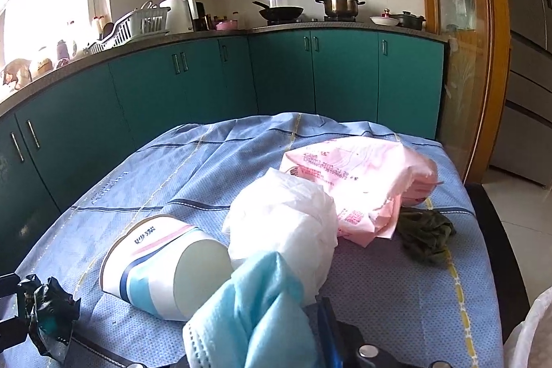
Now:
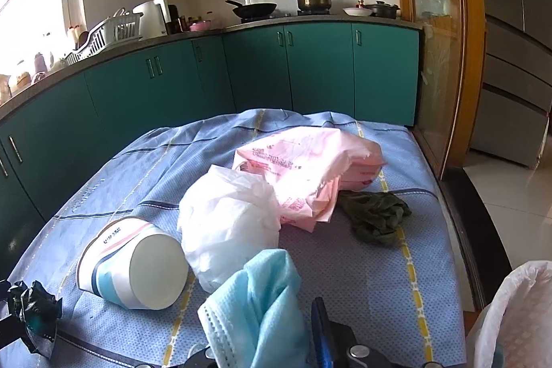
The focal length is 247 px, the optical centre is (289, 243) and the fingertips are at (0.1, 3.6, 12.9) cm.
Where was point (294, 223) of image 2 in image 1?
[348, 236]
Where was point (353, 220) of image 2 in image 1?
[404, 237]
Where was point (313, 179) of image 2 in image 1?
[373, 192]
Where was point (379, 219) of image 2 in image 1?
[431, 237]
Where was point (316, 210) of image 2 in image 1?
[378, 226]
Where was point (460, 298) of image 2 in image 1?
[499, 318]
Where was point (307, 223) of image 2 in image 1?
[363, 237]
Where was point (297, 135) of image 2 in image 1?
[356, 144]
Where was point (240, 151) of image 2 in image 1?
[289, 155]
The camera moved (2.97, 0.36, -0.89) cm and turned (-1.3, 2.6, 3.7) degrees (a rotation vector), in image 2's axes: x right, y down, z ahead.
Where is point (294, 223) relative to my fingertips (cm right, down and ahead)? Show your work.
In image 1: (348, 236)
Lens distortion: small
With the camera's turn undone = (348, 236) rotated by (1.3, -2.6, -3.7) degrees = (336, 227)
Parallax in x = 336 - 294 = 42 px
Pixels from centre = 336 - 289 = 47 px
Depth = (focal length * move right - pixels from centre * move ahead) / parallax = (247 * 2.97 - 47 * (-0.89)) / 42 = (733.59 - (-41.83)) / 42 = 775.42 / 42 = 18.5 cm
Right of the camera = (x - centre x) * depth / focal length = (294 - 289) * 18.5 / 247 = 0.4 cm
Down from the camera = (y - centre y) * depth / focal length = (223 - 243) * 18.5 / 247 = -1.5 cm
From the fingertips = (right, down, depth) - fingertips = (0.4, -1.5, 18.5) - (0.1, 3.6, 12.9) = (0.3, -5.1, 5.6) cm
Between the fingers? no
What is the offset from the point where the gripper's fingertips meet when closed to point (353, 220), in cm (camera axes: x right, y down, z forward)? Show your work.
In image 1: (404, 237)
Lens distortion: too large to triangulate
Estimated depth: about 18.6 cm
Right of the camera = (x - centre x) * depth / focal length = (353 - 289) * 18.6 / 247 = 4.8 cm
Down from the camera = (y - centre y) * depth / focal length = (220 - 243) * 18.6 / 247 = -1.7 cm
From the fingertips = (right, down, depth) - fingertips = (4.8, -1.7, 18.6) - (0.1, 3.6, 12.9) = (4.7, -5.3, 5.7) cm
Between the fingers? no
